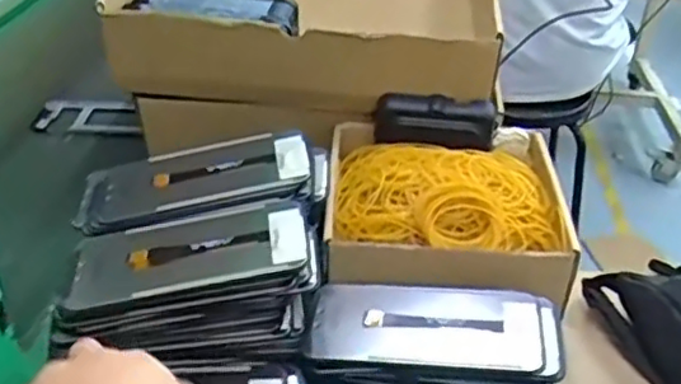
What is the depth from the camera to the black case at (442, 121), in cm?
65.5
